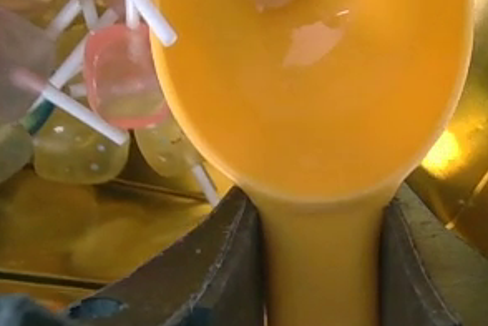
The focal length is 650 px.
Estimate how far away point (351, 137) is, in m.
0.118
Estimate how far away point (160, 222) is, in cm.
18.5
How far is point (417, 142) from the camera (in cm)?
11.4
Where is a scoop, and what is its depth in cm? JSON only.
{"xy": [316, 98], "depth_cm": 12.3}
